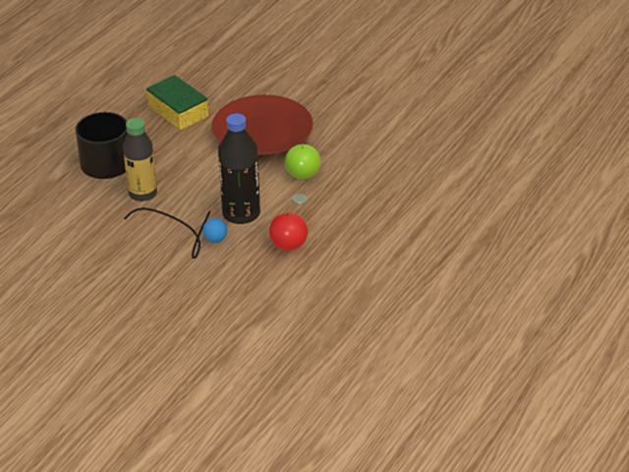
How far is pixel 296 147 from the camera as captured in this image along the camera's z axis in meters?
2.556

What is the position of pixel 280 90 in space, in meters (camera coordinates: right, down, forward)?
(-0.062, -0.265, 2.777)

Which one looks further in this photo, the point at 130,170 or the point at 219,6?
the point at 219,6

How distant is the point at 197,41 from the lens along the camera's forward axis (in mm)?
2904

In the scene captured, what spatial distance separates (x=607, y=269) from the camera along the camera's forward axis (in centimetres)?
239.4

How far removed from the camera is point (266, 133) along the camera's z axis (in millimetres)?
2672

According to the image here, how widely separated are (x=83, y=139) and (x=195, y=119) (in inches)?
9.33

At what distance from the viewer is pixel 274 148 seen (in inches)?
103.79

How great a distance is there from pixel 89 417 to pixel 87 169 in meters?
0.561

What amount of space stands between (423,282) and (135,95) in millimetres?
715

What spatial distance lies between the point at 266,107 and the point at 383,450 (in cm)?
82.3

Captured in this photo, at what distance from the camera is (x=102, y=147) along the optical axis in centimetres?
254.1

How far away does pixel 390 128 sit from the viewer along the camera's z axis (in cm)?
268.6

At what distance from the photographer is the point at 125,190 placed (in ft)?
8.403

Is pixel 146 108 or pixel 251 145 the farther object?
pixel 146 108

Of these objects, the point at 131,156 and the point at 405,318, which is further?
the point at 131,156

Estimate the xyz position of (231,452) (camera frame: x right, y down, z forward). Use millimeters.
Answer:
(-116, 302, 2114)

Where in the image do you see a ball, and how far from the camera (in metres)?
(214, 230), 2.428 metres
